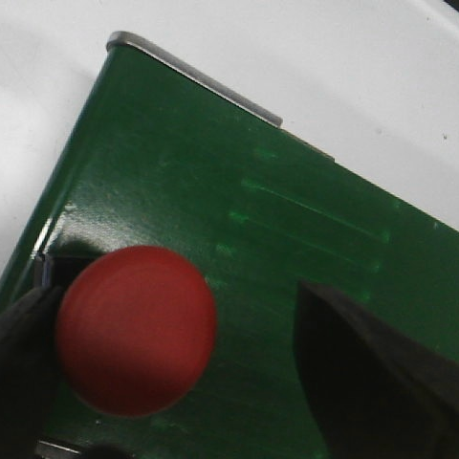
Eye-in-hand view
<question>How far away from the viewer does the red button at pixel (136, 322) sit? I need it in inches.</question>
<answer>The red button at pixel (136, 322) sits about 4.0 inches away.</answer>
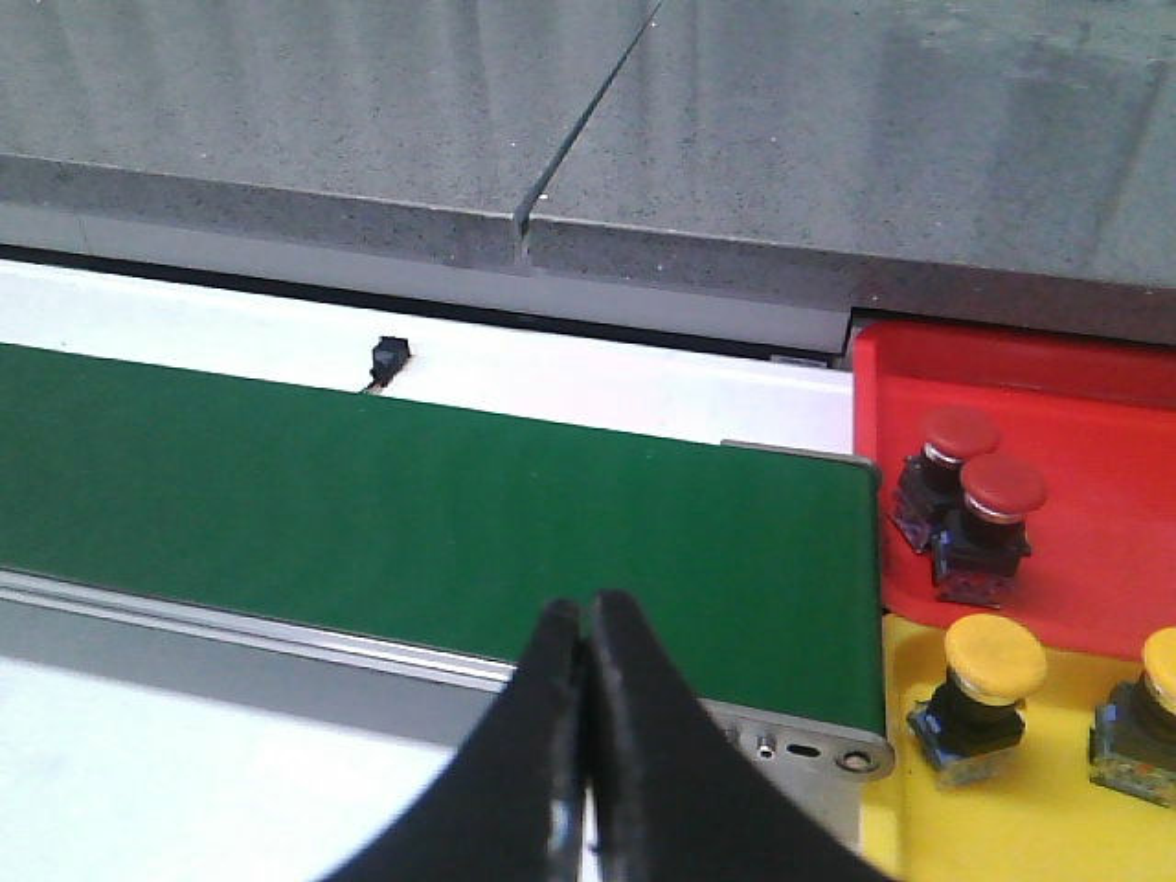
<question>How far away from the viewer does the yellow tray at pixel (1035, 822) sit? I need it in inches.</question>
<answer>The yellow tray at pixel (1035, 822) sits about 14.9 inches away.</answer>
